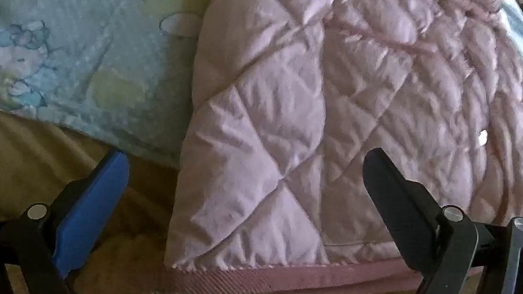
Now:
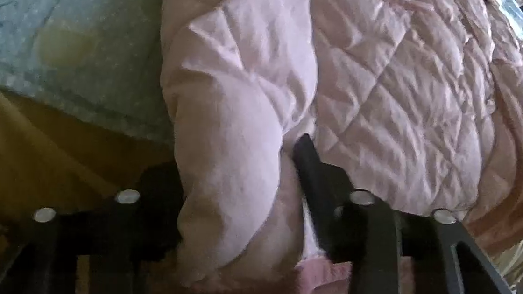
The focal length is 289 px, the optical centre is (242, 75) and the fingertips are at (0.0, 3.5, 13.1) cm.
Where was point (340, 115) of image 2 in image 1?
[343, 153]
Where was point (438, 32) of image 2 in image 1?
[437, 74]
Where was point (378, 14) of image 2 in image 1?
[381, 63]
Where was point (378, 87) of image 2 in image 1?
[377, 128]
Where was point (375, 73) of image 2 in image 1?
[375, 116]
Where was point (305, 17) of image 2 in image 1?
[313, 74]
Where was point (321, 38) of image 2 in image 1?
[330, 88]
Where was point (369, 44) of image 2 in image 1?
[372, 91]
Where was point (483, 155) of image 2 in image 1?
[474, 182]
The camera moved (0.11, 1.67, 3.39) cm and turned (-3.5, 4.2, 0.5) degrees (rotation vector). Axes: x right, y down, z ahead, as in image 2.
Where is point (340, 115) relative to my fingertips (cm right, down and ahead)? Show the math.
Same point in image 1: (343, 153)
Lens distortion: too large to triangulate
Depth by eye ≈ 13.7 cm
Right of the camera ≈ 4.9 cm
Down from the camera ≈ 2.0 cm
Offset = (right, down, depth) − fingertips = (4.9, 2.0, 13.7) − (0.0, 3.5, 13.1) = (4.9, -1.5, 0.6) cm
Would closing now pinch that exact spot? maybe
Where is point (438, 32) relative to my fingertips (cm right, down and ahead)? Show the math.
Same point in image 1: (437, 74)
Lens distortion: noticeable, but triangulation still works here
Without the rotation = (437, 74) rotated by (3.5, -4.2, -0.5) degrees = (408, 55)
Disparity in x = 408 − 438 = -30 px
Pixels from centre = 408 − 242 = 166 px
Depth = (focal length × move right − pixels from centre × move ahead) ÷ disparity = (289 × 0.11 − 166 × 3.39) ÷ (-30) = (31.79 − 562.74) ÷ (-30) = -530.95 ÷ (-30) = 17.7 cm
Right of the camera ≈ 14.6 cm
Down from the camera ≈ -3.2 cm
Offset = (right, down, depth) − fingertips = (14.6, -3.2, 17.7) − (0.0, 3.5, 13.1) = (14.6, -6.7, 4.6) cm
Would closing now pinch that exact spot? no
